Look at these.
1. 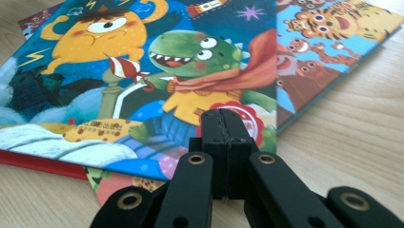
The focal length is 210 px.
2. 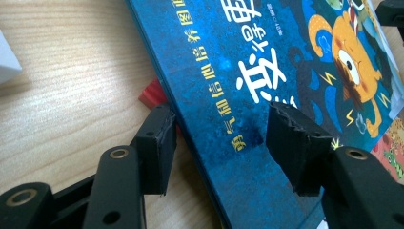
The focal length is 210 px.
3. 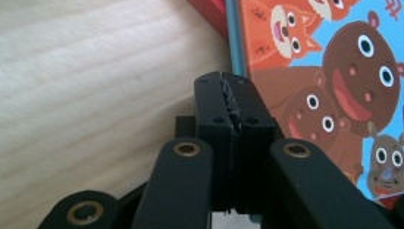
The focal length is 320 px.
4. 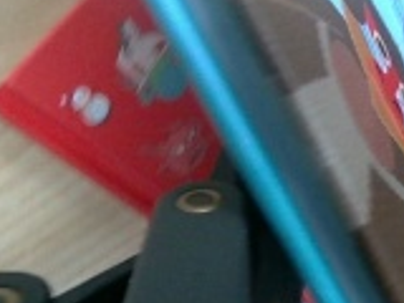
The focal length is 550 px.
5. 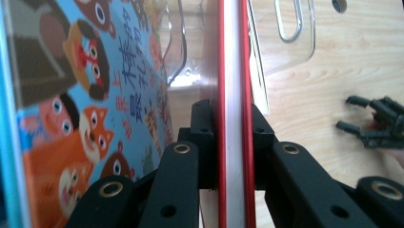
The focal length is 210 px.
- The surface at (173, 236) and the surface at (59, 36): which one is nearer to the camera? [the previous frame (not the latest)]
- the surface at (173, 236)
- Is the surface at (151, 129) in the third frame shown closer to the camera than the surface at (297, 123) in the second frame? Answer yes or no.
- no
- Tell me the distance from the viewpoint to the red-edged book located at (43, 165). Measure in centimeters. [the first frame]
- ~13.6 centimetres
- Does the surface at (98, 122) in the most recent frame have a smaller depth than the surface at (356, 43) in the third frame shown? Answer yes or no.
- yes
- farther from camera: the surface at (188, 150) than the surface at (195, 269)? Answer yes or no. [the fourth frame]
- yes
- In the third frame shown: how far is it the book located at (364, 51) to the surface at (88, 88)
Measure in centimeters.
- ~11.3 centimetres
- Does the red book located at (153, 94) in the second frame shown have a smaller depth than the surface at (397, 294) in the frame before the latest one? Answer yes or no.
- no
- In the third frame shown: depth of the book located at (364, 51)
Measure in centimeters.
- ~13.6 centimetres
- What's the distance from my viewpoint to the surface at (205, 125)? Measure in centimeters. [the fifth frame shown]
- ~8.6 centimetres
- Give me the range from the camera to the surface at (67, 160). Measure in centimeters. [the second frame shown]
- ~8.9 centimetres
